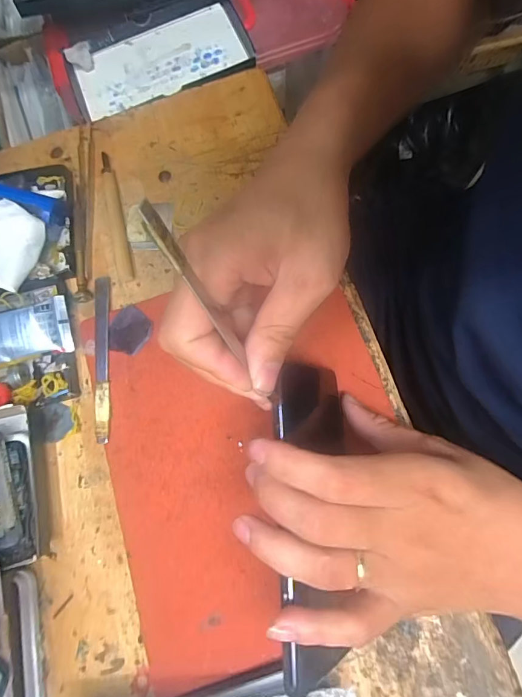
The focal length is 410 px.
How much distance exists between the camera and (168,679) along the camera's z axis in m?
0.274

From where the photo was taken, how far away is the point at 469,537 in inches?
8.36

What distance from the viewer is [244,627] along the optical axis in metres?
0.271

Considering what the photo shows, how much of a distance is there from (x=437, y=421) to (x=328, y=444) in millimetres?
163

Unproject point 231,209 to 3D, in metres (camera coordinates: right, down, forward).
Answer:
(-0.013, -0.063, 0.179)

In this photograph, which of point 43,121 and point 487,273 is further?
point 43,121

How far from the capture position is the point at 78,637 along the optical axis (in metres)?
0.284

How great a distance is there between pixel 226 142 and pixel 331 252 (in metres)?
0.218

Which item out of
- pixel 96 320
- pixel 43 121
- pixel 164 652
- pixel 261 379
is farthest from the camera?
pixel 43 121

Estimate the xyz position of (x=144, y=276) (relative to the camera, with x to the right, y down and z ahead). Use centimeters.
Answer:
(-9.6, -6.0, 32.9)

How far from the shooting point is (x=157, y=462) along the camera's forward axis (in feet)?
0.973

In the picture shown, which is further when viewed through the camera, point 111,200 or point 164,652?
point 111,200

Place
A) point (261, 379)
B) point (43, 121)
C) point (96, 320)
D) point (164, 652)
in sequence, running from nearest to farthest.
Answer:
point (261, 379)
point (164, 652)
point (96, 320)
point (43, 121)

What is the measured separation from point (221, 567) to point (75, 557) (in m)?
0.103

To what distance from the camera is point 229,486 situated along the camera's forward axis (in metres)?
0.292

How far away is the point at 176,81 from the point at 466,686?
1.730 feet

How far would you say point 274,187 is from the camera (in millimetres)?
183

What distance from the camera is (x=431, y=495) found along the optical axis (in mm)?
212

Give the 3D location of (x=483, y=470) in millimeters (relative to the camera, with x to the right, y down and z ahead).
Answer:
(121, 65, 233)

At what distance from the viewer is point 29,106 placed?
1.551 ft

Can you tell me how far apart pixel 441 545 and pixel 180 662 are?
0.182 meters

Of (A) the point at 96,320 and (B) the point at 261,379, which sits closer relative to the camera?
(B) the point at 261,379

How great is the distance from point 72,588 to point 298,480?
19.4 centimetres
